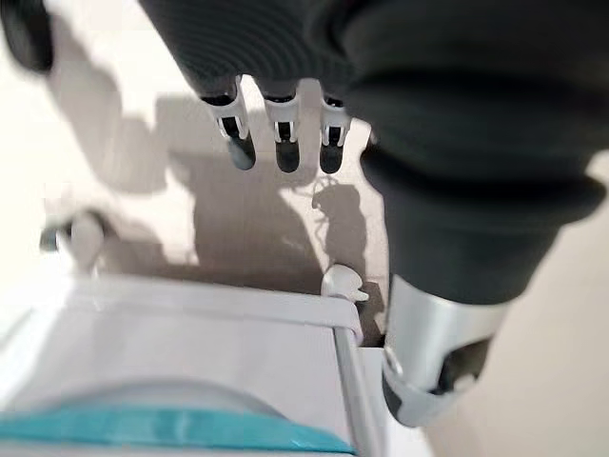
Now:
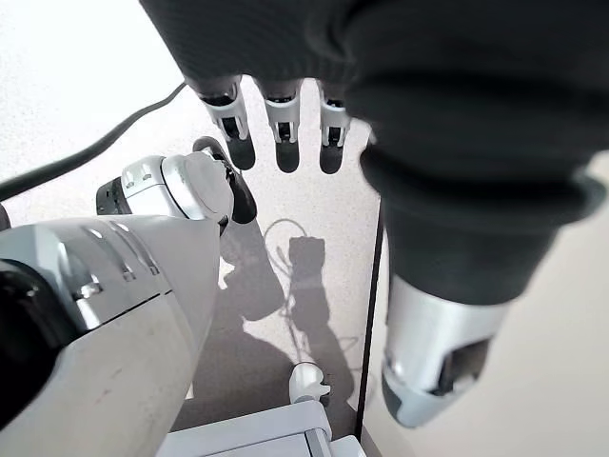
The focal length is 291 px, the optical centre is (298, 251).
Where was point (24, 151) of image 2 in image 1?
out of view
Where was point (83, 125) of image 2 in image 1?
out of view
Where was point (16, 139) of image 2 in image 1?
out of view
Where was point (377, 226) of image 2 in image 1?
hidden
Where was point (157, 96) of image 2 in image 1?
out of view
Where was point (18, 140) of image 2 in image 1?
out of view
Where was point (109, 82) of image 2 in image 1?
out of view
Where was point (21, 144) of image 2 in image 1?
out of view
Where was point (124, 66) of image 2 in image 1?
out of view
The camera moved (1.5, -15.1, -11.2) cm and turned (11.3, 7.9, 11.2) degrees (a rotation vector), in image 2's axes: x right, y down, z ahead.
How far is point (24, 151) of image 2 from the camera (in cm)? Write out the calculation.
In image 1: out of view, so can't triangulate
Depth ≈ 55.2 cm
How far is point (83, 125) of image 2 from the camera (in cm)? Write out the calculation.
In image 1: out of view, so can't triangulate
Depth ≈ 56.7 cm
